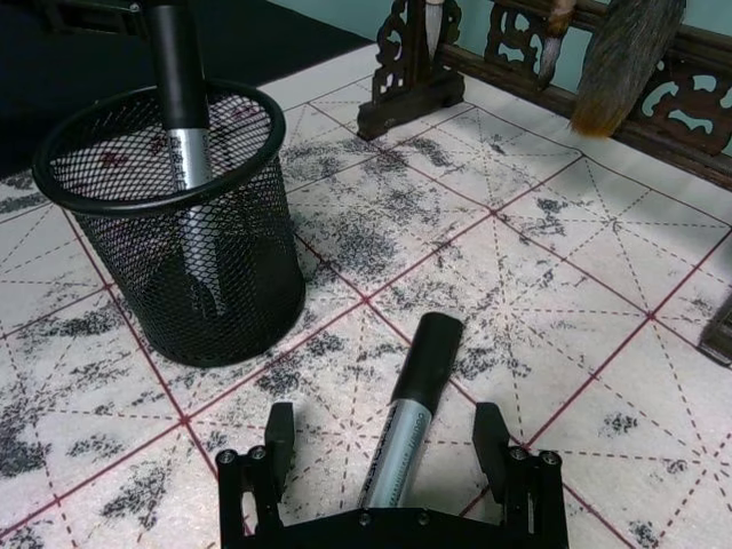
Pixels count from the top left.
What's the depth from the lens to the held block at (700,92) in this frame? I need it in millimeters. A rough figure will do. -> Not visible.
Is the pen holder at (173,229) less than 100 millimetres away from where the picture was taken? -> Nope.
